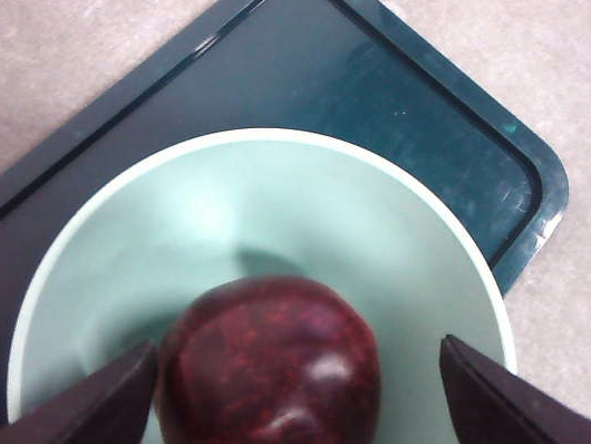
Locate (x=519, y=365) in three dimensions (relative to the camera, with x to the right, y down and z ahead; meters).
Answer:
(0.085, 0.055, 0.192)

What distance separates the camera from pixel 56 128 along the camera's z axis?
7.57 inches

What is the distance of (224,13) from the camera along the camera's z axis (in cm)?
21.3

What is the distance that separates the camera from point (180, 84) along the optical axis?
20.2 centimetres

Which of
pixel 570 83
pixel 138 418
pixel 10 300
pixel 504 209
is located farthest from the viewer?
pixel 570 83

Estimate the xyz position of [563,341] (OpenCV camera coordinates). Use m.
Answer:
(0.105, 0.047, 0.197)

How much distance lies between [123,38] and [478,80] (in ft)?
0.50

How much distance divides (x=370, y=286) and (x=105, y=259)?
0.09 m

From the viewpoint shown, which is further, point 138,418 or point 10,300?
point 10,300

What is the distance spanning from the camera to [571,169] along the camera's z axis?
222 millimetres

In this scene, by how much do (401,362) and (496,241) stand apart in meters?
0.07

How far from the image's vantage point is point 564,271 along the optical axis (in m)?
0.21

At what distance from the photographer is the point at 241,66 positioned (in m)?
0.21

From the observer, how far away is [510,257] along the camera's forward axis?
0.647 feet

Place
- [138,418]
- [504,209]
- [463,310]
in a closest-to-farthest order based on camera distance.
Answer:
[138,418] < [463,310] < [504,209]

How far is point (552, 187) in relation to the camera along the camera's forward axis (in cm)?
20.8

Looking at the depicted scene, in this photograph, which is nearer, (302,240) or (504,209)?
(302,240)

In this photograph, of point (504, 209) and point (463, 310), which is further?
point (504, 209)

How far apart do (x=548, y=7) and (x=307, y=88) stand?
133mm

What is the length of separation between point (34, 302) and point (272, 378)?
5.8 centimetres

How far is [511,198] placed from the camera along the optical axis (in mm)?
207

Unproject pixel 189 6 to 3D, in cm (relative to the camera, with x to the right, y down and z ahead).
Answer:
(-4.5, -9.1, 21.7)

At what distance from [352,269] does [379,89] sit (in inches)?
3.31
